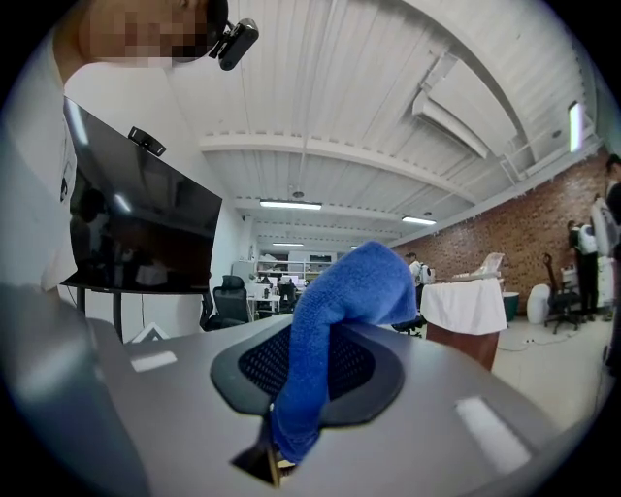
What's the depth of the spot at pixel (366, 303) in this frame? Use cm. 8.5 cm
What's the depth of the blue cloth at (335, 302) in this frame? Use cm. 8.3 cm
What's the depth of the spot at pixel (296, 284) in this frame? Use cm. 436.3 cm
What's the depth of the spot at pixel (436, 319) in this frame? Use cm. 54.7 cm
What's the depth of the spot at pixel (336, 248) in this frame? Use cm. 458.8 cm
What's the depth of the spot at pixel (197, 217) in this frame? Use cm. 79.3 cm
